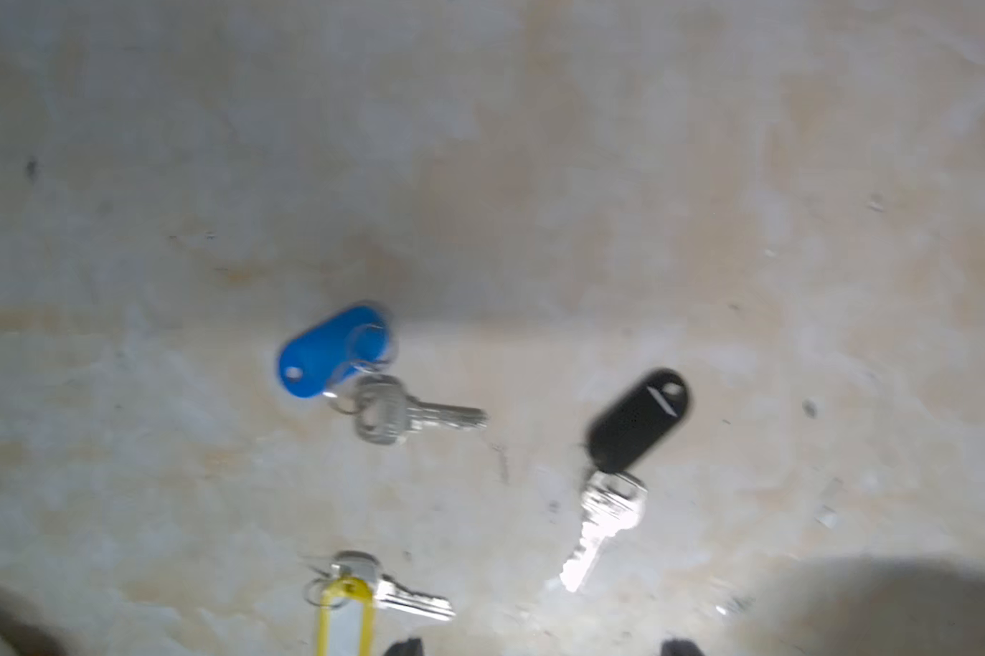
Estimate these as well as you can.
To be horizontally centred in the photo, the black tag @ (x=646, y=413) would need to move left.
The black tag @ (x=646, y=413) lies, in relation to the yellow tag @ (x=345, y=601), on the right side of it in the image.
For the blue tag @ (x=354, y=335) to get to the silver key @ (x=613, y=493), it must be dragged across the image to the right.
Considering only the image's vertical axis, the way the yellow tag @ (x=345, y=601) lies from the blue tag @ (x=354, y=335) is down.
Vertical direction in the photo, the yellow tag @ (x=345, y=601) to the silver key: up.
